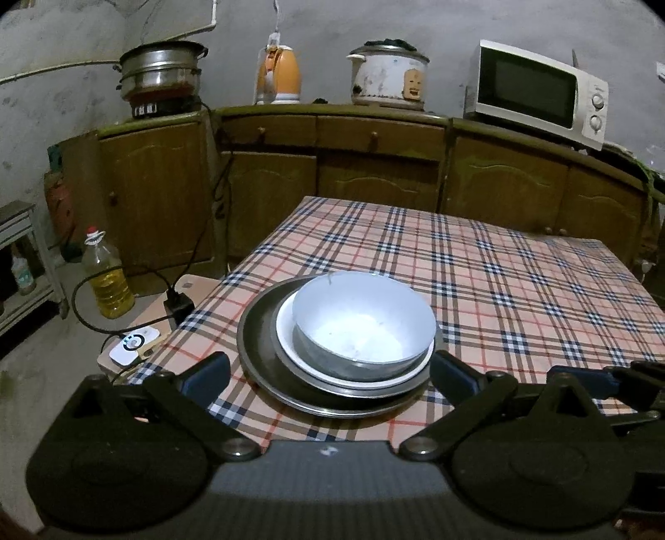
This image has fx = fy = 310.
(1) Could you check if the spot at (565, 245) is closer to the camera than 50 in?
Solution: yes
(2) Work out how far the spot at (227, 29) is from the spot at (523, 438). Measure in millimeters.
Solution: 1868 mm
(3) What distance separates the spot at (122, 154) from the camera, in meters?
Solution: 0.837 m
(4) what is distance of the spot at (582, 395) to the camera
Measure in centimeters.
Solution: 6.9 cm
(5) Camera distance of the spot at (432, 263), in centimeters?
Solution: 53.5 cm
